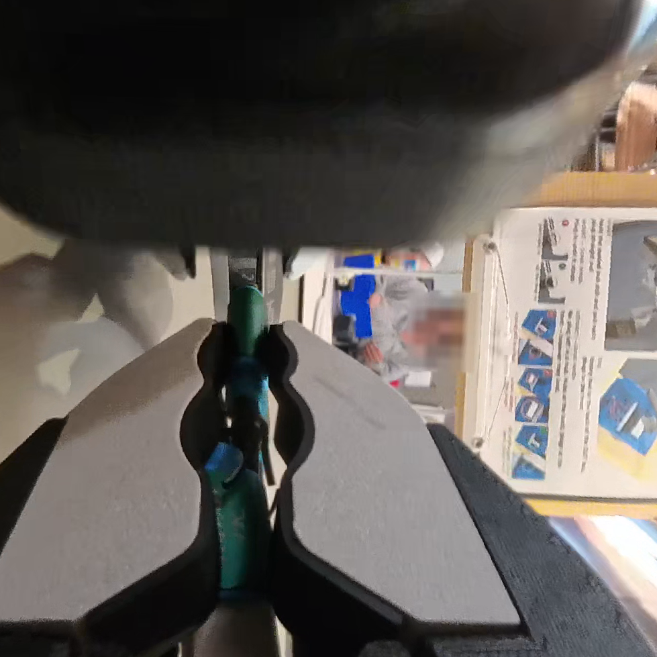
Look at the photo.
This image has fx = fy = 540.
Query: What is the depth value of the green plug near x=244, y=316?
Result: Roughly 5.0 inches from the viewpoint.
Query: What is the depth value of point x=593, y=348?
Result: Roughly 22.4 inches from the viewpoint.
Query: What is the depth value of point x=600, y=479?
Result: Roughly 22.5 inches from the viewpoint.
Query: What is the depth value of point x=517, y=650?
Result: Roughly 2.4 inches from the viewpoint.
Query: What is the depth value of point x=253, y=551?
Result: Roughly 3.9 inches from the viewpoint.
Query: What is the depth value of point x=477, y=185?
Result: Roughly 2.0 inches from the viewpoint.
